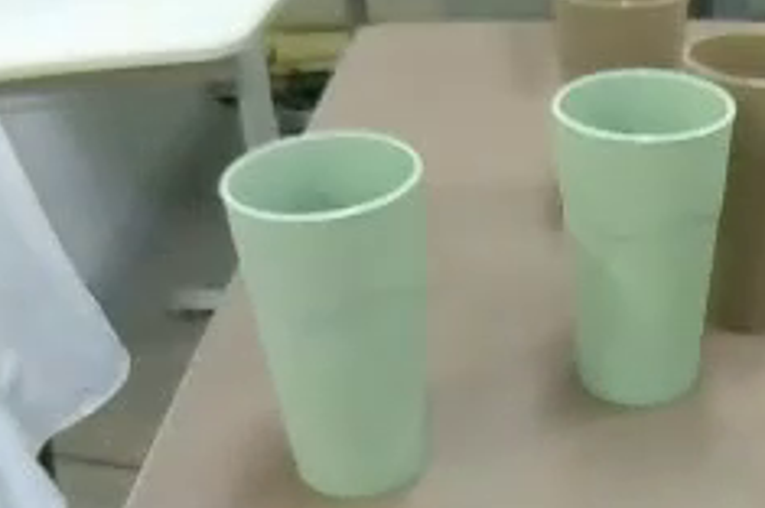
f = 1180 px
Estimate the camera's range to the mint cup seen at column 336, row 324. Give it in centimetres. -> 50.4
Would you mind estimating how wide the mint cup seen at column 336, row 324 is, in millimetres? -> 76
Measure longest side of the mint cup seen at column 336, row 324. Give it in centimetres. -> 17.1
